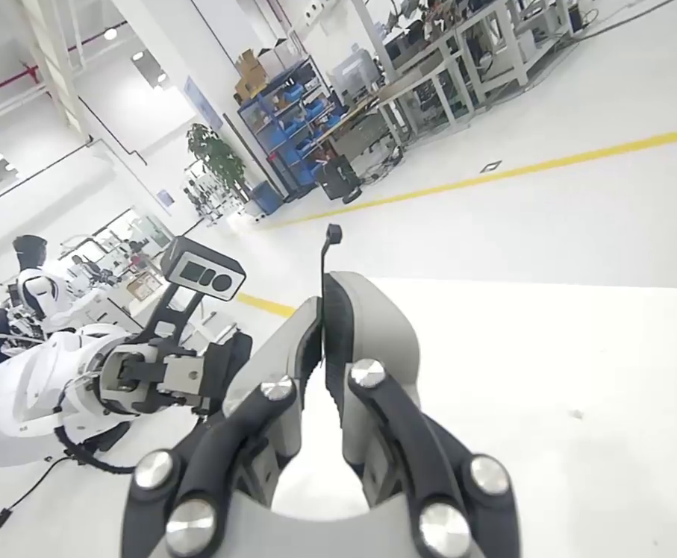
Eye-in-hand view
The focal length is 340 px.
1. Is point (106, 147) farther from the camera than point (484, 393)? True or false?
True.
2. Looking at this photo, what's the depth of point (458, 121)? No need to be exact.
About 3.6 m.
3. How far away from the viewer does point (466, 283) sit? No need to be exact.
About 0.6 m.
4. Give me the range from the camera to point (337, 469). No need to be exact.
About 0.4 m.
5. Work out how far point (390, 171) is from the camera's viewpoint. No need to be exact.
About 3.7 m.
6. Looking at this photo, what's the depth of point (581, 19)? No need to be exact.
About 3.5 m.
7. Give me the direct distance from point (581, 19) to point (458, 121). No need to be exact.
About 1.5 m.
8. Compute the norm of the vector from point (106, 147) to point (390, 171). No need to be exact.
About 5.7 m.
